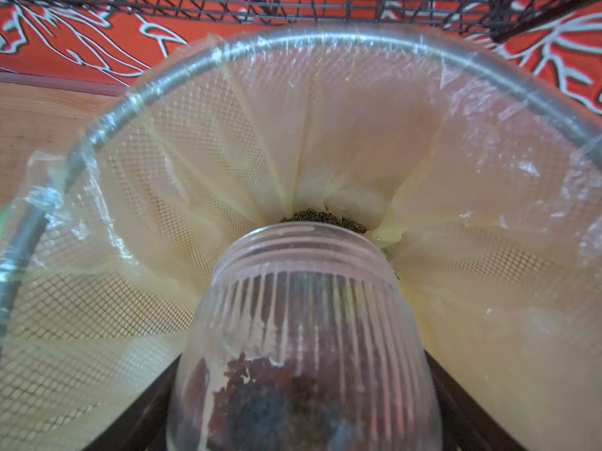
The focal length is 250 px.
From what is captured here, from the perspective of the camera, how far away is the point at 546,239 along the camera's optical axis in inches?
4.10

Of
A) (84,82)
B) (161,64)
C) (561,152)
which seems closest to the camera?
(561,152)

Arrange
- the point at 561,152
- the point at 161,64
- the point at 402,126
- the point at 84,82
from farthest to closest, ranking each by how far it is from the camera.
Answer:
the point at 84,82 → the point at 402,126 → the point at 161,64 → the point at 561,152

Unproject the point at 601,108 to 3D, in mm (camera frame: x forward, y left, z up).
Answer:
(316, -388, 141)

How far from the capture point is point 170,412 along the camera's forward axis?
0.07 meters

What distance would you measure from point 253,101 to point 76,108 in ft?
1.72

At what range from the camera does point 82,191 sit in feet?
0.37

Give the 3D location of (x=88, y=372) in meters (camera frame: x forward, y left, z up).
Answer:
(0.131, 0.108, -0.069)

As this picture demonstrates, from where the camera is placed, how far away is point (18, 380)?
0.11 metres

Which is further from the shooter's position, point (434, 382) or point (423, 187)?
point (423, 187)

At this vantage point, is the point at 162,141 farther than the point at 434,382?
Yes

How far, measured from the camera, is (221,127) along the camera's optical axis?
14.1 cm

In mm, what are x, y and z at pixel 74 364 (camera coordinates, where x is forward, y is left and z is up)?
(126, 110, -63)

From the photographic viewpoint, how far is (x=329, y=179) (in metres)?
0.23

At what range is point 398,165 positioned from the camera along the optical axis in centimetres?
15.8

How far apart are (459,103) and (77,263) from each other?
0.611 ft

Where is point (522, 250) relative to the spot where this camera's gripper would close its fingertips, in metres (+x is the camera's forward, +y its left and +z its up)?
(0.019, -0.101, 0.038)

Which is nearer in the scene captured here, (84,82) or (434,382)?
(434,382)

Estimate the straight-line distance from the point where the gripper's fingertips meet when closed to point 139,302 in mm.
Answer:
123

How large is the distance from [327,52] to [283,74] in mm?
23

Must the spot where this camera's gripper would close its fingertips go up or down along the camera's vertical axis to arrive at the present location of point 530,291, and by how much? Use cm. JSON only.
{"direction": "up", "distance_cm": 2.0}

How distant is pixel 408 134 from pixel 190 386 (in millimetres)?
139

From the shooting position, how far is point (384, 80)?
0.12 metres

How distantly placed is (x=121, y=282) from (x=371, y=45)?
172 mm

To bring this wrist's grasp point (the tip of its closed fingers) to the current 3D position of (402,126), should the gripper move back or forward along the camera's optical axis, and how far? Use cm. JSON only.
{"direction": "forward", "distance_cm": 3.6}

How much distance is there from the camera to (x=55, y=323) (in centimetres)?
11.9

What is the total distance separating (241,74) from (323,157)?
87mm
